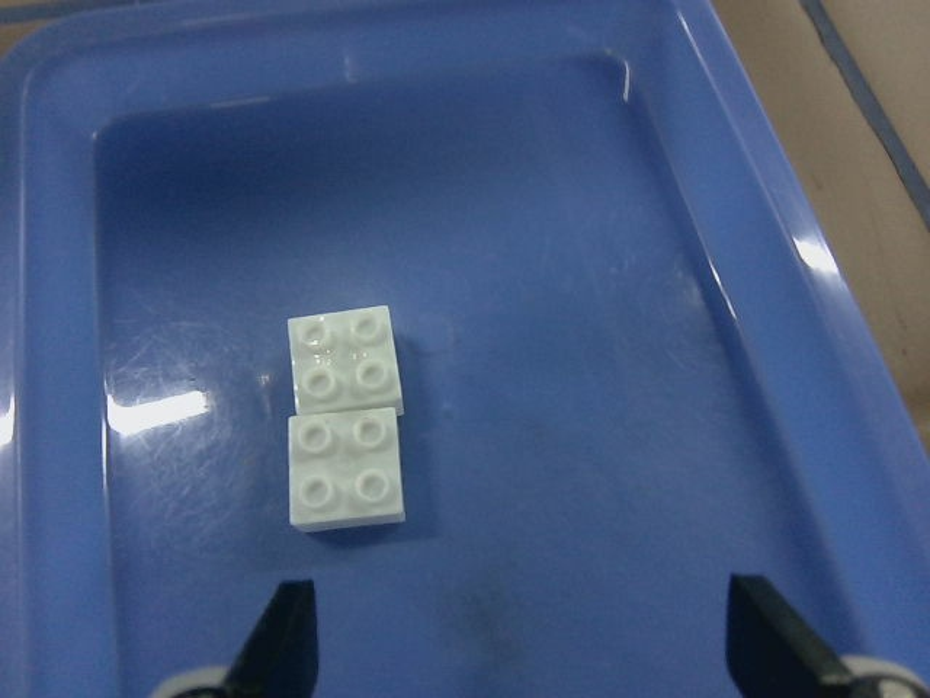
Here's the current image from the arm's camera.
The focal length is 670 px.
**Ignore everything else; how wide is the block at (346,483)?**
~3.1 cm

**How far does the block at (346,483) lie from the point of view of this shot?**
~19.5 cm

